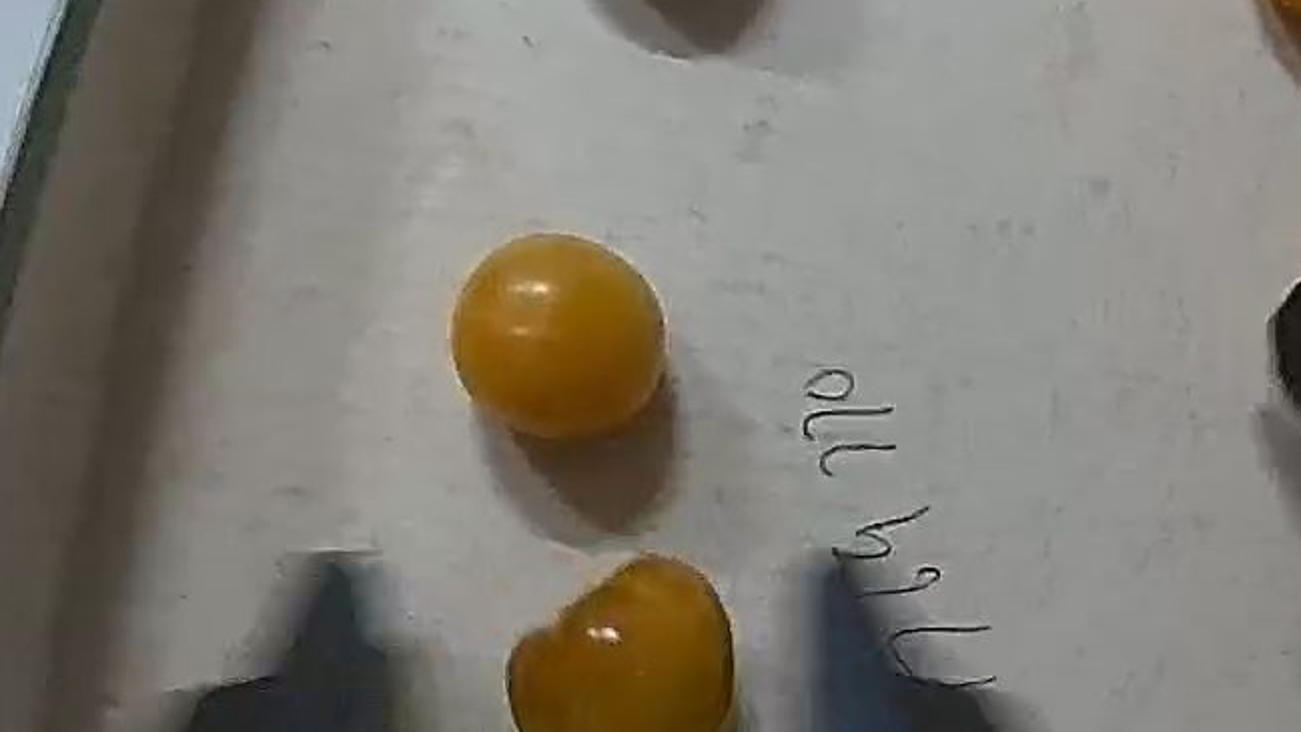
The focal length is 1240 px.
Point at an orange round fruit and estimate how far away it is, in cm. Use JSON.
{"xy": [558, 329], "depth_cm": 12.0}
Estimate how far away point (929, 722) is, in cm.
9.0
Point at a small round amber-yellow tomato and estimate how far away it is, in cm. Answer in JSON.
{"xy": [626, 682], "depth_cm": 10.9}
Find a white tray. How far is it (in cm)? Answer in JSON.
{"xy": [971, 167], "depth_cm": 14.4}
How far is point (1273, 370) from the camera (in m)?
0.136
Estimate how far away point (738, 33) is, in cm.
14.9
